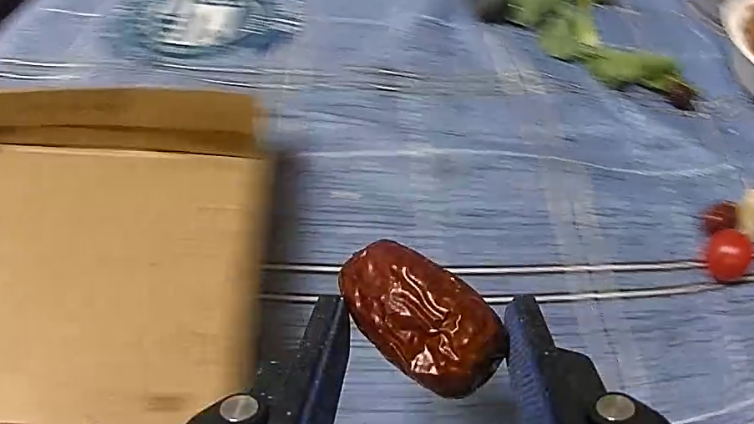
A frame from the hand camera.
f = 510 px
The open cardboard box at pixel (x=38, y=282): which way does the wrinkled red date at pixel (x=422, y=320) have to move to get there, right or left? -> left
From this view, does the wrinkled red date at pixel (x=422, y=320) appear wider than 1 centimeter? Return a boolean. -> True
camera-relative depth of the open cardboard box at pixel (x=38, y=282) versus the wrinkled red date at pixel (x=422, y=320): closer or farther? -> farther
